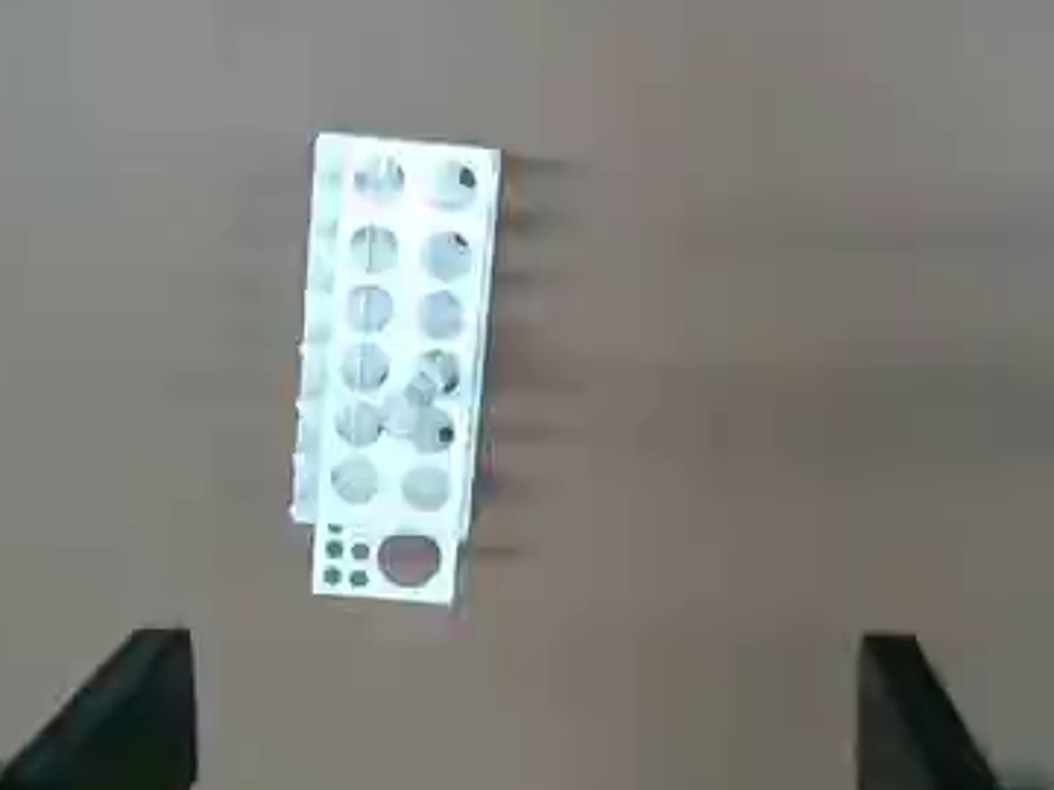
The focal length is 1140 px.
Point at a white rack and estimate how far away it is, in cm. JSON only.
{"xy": [399, 370], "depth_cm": 53.8}
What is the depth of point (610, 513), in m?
0.650
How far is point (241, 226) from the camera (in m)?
0.622
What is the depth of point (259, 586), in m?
0.649
